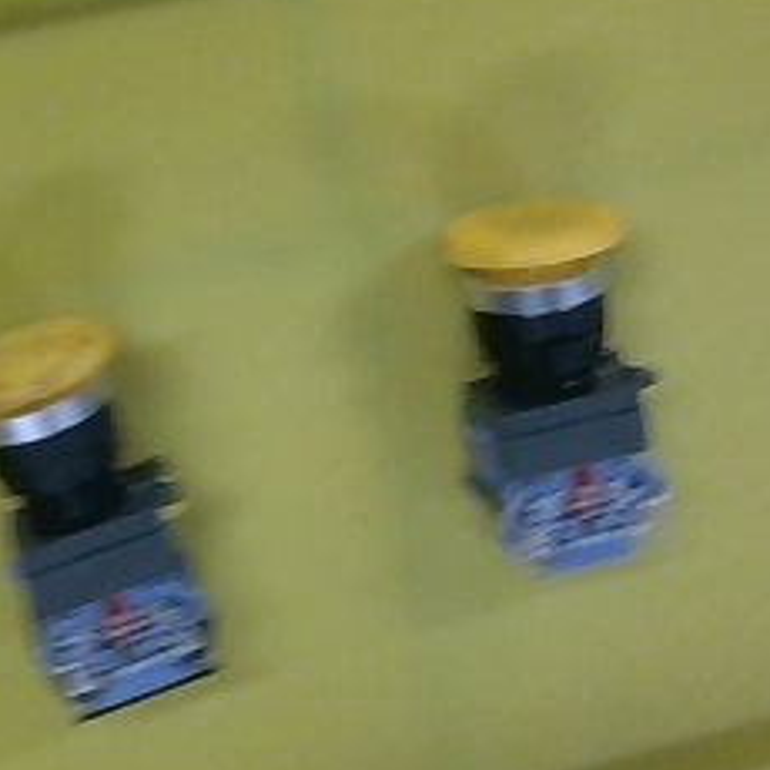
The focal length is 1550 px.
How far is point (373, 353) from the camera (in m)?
0.341
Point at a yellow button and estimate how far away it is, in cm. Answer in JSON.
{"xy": [41, 363], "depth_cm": 30.1}
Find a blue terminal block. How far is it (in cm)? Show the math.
Location: (122, 621)
Edges: (16, 329), (154, 695)
Apparent size = √((154 - 16)² + (695 - 329)²) = 391 px
Actual size ≈ 8.0 cm
Distance = focal length × actual size / apparent size = 1550 × 8.0 / 391 = 31.7 cm
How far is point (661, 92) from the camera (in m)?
0.340
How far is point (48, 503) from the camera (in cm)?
30.9
